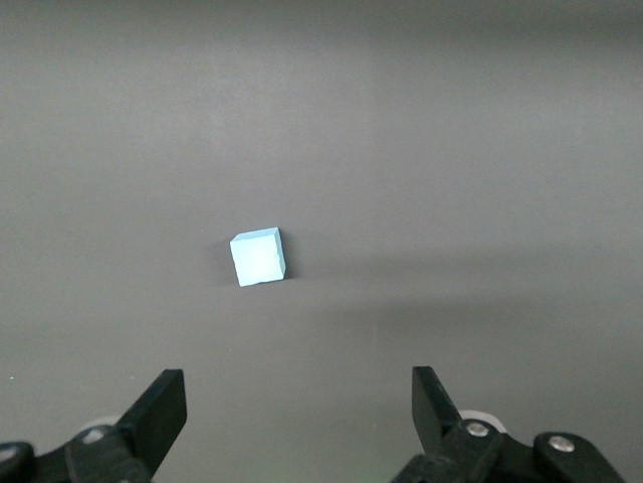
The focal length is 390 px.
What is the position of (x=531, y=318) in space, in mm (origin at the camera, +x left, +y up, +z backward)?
(-317, -111, -591)

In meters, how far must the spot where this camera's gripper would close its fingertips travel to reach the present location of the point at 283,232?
0.411

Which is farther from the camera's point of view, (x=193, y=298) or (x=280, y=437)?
(x=280, y=437)

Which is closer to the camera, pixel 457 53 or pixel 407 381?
pixel 457 53

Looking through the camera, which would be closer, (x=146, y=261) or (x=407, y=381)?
(x=146, y=261)

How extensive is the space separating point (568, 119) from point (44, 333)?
2.722 feet

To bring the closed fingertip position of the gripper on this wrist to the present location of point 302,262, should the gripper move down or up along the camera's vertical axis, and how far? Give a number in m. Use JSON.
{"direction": "up", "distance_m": 0.038}

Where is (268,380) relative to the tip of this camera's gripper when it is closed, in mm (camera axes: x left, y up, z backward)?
(77, -149, -444)

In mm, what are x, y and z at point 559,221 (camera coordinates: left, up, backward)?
(-342, 35, -563)

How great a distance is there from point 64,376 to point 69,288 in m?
0.147

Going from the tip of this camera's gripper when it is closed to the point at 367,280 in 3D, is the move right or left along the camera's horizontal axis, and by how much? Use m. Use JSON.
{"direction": "right", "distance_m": 0.073}

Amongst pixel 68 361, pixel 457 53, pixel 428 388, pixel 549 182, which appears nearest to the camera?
pixel 428 388

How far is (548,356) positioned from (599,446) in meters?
0.188

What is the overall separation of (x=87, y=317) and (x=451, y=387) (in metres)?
0.573

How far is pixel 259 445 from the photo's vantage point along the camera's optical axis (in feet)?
2.068

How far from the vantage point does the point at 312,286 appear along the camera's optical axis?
22.83 inches

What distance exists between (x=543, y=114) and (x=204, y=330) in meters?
0.579

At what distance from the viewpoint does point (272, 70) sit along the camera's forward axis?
0.522m

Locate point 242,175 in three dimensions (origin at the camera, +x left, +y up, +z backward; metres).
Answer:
(0.115, 0.099, -0.549)

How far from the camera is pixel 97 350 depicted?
59.8cm

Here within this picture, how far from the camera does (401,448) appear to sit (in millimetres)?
633

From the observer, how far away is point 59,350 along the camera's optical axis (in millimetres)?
597

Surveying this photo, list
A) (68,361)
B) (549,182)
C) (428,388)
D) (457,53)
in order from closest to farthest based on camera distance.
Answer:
(428,388)
(457,53)
(549,182)
(68,361)

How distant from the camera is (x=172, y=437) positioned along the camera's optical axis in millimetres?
138

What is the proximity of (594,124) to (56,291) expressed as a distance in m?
0.814

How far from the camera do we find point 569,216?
1.842ft

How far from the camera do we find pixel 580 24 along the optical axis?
51.3cm
